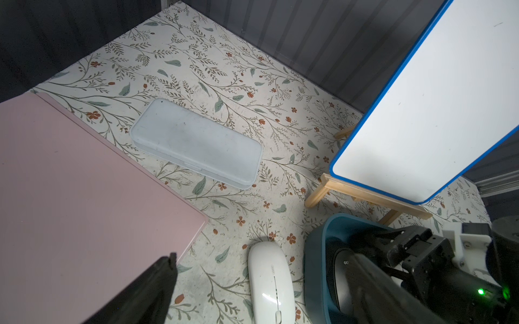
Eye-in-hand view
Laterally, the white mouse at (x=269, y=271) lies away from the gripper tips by 0.5 in right.
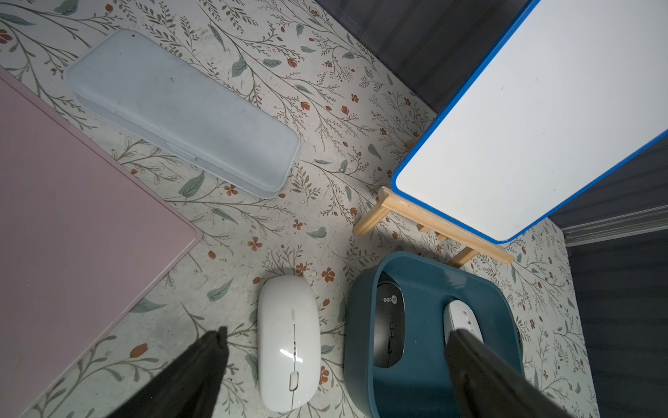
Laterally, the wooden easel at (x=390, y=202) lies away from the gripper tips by 2.5 in right.
